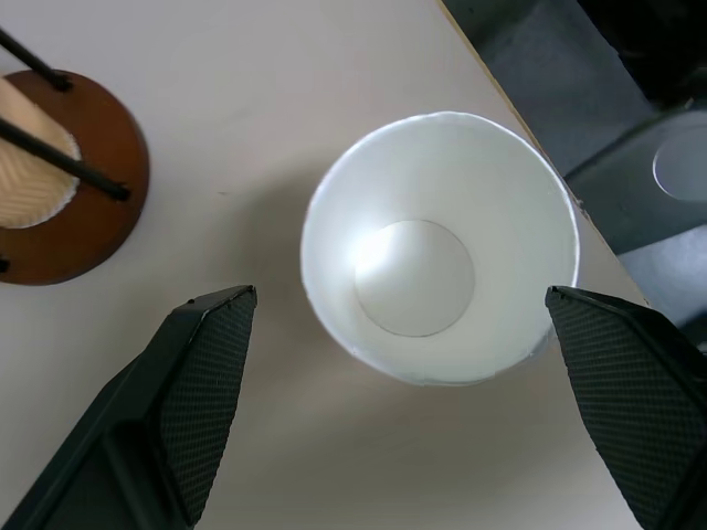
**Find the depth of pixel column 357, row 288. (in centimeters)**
Roughly 20.6 cm.

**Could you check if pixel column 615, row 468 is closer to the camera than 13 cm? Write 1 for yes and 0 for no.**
1

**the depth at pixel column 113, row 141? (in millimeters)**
Roughly 215 mm.

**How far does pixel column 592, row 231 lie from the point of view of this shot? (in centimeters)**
Roughly 20.2 cm.

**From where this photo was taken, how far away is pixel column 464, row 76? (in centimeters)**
Roughly 22.0 cm.

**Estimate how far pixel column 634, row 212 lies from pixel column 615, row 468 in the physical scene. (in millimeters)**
Roughly 340 mm.

